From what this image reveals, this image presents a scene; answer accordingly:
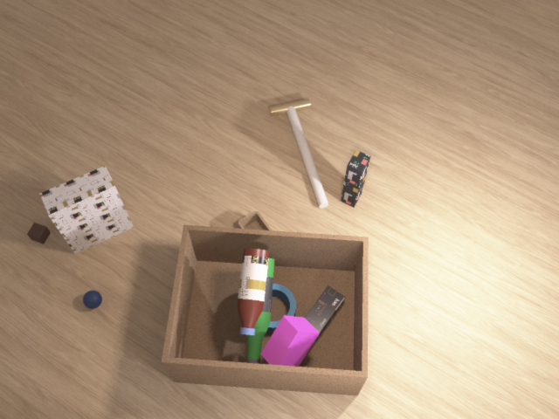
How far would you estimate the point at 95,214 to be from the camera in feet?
4.641

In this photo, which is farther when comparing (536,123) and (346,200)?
(536,123)

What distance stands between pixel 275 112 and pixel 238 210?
1.002 ft

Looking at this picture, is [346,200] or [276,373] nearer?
[276,373]

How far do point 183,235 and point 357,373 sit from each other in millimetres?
462

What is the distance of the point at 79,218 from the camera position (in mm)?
1398

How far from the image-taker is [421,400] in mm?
1347

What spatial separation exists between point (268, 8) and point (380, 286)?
938 mm

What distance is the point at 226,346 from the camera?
55.04 inches

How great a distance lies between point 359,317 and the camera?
1.317 m

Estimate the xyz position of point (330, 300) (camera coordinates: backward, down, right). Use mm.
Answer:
(-1410, 206, 115)

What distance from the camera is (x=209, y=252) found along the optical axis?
1.450 meters

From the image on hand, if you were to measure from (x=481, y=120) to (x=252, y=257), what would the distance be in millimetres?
806

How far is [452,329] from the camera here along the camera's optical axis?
1422mm

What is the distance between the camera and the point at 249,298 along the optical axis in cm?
127.0

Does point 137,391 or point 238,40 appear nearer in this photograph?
point 137,391

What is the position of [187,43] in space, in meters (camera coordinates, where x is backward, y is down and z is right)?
(-1.827, -0.486, -0.269)
